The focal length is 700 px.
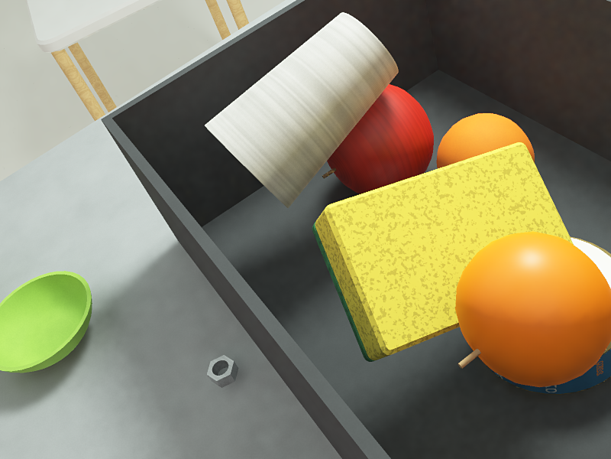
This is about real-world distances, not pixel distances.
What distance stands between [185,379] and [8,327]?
15.3cm

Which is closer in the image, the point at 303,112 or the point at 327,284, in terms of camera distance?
the point at 303,112

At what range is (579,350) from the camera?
0.868ft

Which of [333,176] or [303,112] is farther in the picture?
[333,176]

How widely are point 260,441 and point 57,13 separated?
52.82 inches

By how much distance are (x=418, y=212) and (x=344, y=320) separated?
128 millimetres

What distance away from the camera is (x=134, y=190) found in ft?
1.96

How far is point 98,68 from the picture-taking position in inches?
89.97

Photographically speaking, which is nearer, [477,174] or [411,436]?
[477,174]

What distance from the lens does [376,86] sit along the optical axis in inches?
16.36

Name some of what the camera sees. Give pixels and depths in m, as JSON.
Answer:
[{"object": "sponge", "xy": [426, 243], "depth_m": 0.325}, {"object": "bowl", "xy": [43, 320], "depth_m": 0.514}, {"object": "cup", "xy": [305, 106], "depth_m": 0.400}, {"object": "nut", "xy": [219, 366], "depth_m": 0.439}]

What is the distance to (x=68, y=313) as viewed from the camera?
51.2cm

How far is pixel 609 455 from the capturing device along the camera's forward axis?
0.34 metres

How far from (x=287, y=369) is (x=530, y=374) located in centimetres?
11.2

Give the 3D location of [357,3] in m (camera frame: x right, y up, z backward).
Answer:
(0.037, 0.162, -0.504)

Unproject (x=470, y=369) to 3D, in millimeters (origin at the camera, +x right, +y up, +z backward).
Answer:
(91, -77, -387)

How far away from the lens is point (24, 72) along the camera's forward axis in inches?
95.65

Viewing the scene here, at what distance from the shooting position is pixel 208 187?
1.702 ft
